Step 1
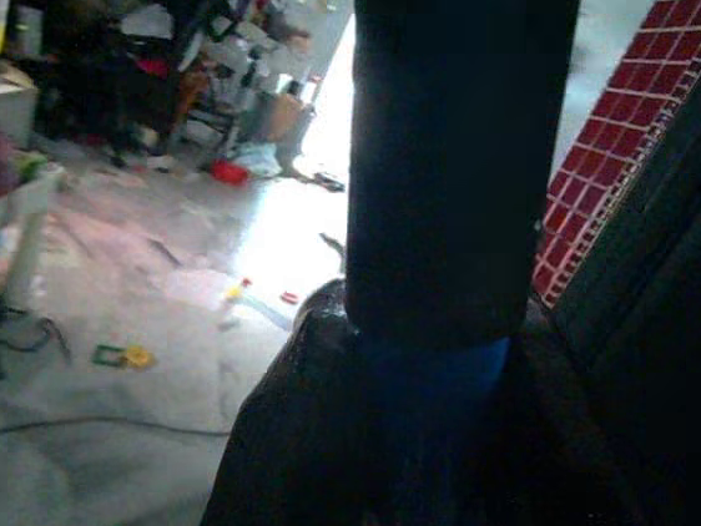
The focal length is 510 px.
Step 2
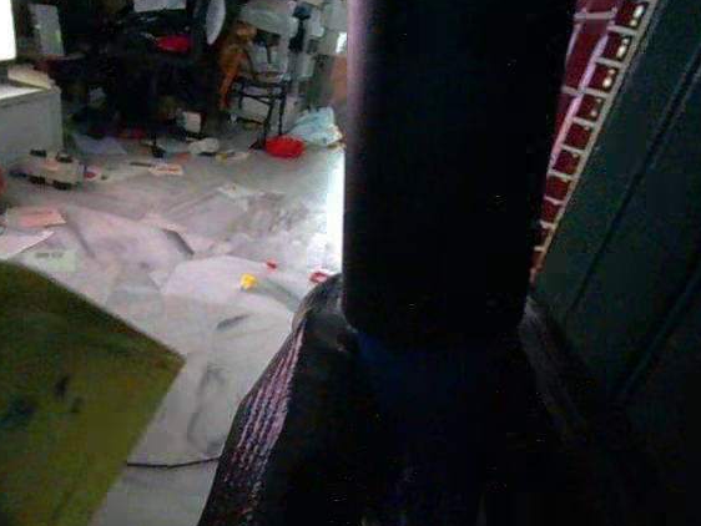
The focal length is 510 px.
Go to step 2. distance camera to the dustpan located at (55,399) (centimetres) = 51.6
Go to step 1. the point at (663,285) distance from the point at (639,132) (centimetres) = 23.0
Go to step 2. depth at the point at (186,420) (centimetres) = 105.2
